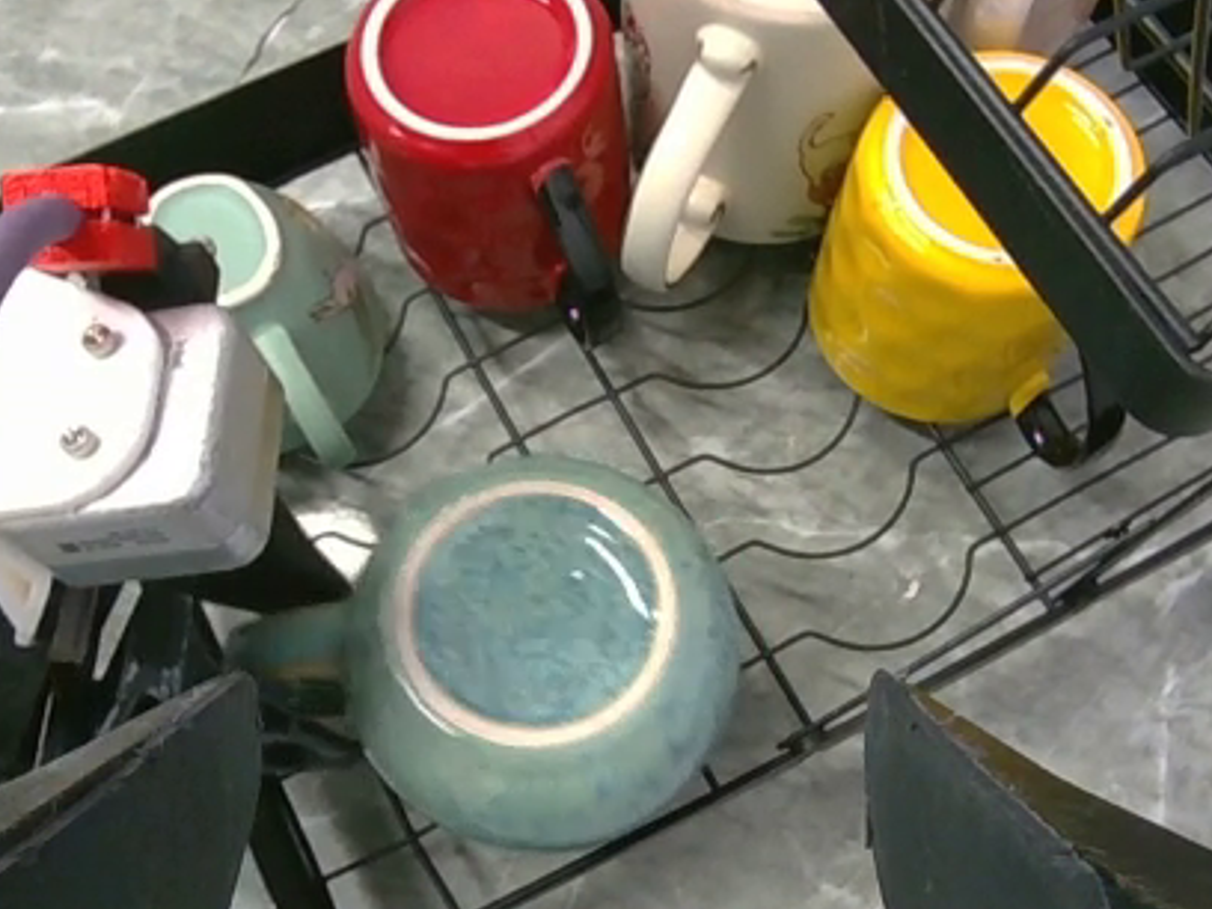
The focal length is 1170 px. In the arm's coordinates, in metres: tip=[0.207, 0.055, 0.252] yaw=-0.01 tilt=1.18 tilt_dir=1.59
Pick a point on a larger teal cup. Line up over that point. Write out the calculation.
Larger teal cup: pixel (551, 646)
Going straight down, the gripper lands at: (622, 815)
Gap right in the image ~ -0.016 m
Gap up in the image ~ 0.040 m
Image right, in the arm's axes = (cos(yaw), sin(yaw)) = (cos(-0.01), sin(-0.01)) = (1.000, -0.010)
Image up, in the arm's axes = (-sin(yaw), cos(yaw)) = (0.010, 1.000)
Move = gap right * image right + gap up * image up = -0.016 * (1.000, -0.010) + 0.040 * (0.010, 1.000) = (-0.016, 0.040) m
Goal = tip + move = (0.207, 0.055) + (-0.016, 0.040) = (0.191, 0.095) m
Distance to move = sqrt((-0.016)**2 + 0.040**2) = 0.043 m
Lined up before moving (within 0.02 m)? 0.043 >= 0.02, so no
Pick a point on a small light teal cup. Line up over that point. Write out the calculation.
Small light teal cup: pixel (292, 301)
Going straight down, the gripper lands at: (622, 815)
Gap right in the image ~ -0.106 m
Gap up in the image ~ 0.160 m
Image right, in the arm's axes = (cos(yaw), sin(yaw)) = (cos(-0.01), sin(-0.01)) = (1.000, -0.010)
Image up, in the arm's axes = (-sin(yaw), cos(yaw)) = (0.010, 1.000)
Move = gap right * image right + gap up * image up = -0.106 * (1.000, -0.010) + 0.160 * (0.010, 1.000) = (-0.104, 0.161) m
Goal = tip + move = (0.207, 0.055) + (-0.104, 0.161) = (0.103, 0.216) m
Distance to move = sqrt((-0.104)**2 + 0.161**2) = 0.192 m
Lined up before moving (within 0.02 m)? 0.192 >= 0.02, so no
